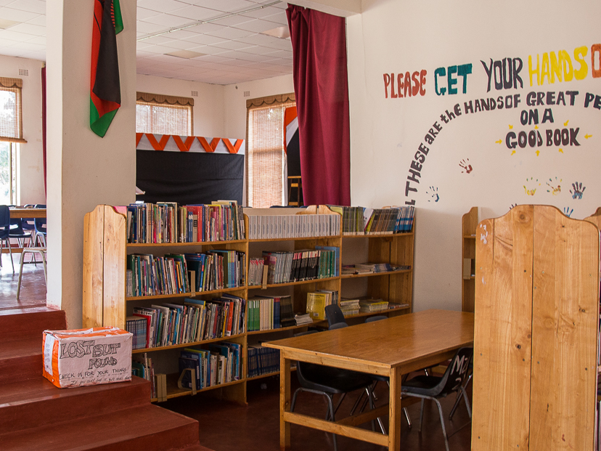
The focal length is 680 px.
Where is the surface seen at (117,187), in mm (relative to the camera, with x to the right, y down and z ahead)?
(-1415, -298, 5166)

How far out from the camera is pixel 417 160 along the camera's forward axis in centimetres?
698

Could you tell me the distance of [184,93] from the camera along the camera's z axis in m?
13.3

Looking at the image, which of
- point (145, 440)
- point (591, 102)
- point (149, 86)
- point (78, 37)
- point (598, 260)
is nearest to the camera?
point (598, 260)

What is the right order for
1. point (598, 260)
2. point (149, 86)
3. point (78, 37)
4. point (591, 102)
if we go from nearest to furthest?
point (598, 260)
point (78, 37)
point (591, 102)
point (149, 86)

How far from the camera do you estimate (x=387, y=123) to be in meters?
7.16

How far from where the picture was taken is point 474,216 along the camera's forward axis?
6.47 meters

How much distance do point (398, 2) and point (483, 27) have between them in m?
0.98

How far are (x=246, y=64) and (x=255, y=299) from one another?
6907 millimetres

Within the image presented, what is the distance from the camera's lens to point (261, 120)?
1327 cm

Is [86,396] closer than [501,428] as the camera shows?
No

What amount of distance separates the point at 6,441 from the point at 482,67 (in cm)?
509

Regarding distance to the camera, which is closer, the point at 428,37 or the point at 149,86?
the point at 428,37

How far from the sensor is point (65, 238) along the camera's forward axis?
4811mm

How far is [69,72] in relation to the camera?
479 centimetres

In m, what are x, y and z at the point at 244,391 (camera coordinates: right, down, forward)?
(-0.46, 1.35, 5.55)

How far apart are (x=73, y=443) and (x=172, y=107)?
1019 centimetres

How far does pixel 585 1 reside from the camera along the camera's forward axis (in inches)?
233

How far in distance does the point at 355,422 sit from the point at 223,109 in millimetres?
10277

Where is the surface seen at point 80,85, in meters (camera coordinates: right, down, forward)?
(-1.61, -1.03, 4.85)

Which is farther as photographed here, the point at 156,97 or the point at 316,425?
the point at 156,97

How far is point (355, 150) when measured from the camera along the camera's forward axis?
7.42 metres

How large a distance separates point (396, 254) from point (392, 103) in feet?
5.05
